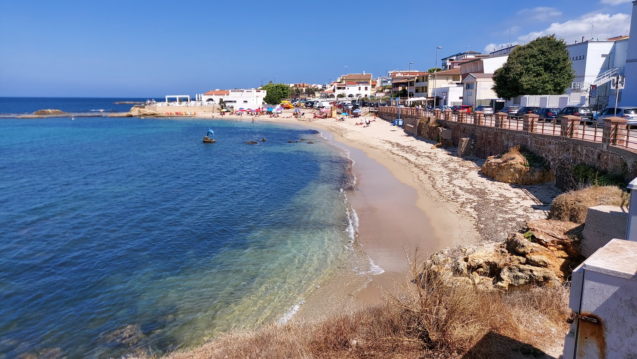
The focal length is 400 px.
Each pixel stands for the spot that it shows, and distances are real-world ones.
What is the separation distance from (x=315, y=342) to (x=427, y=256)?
7600mm

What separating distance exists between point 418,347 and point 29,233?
724 inches

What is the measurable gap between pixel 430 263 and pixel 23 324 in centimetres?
1131

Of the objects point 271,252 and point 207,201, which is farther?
point 207,201

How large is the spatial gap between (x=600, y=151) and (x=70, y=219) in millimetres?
24186

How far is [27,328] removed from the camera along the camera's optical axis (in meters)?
10.9

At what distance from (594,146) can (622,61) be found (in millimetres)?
36056

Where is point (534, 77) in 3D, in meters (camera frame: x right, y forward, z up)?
(23.64, 43.69, 11.13)

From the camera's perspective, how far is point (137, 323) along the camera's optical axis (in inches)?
432

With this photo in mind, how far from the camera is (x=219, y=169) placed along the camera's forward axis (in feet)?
112

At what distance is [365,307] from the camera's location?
9.20 metres

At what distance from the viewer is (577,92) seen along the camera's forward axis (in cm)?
4325

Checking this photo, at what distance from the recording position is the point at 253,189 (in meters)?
26.3

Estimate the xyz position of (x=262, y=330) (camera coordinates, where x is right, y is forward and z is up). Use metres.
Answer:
(-1.17, 8.30, -3.15)

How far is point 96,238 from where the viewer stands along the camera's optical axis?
17.2 m

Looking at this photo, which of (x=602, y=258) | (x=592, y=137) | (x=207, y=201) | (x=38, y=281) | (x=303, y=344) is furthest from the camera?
(x=207, y=201)

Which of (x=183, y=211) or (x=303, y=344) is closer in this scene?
(x=303, y=344)

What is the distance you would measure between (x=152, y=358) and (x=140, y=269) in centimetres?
618

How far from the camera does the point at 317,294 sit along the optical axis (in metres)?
12.1

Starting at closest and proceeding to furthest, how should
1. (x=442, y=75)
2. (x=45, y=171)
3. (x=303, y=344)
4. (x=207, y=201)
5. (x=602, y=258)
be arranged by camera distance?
(x=602, y=258), (x=303, y=344), (x=207, y=201), (x=45, y=171), (x=442, y=75)

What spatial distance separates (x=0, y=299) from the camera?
12375 millimetres

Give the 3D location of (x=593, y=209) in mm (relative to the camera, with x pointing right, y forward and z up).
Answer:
(6355, 9227, -704)

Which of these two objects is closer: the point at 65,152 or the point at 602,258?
the point at 602,258
